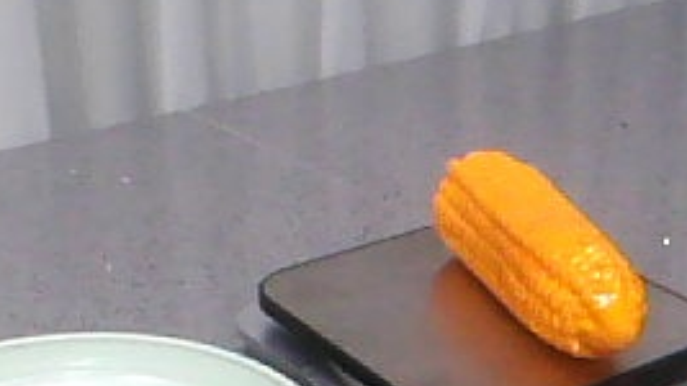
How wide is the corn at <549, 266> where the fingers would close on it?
4.5 centimetres
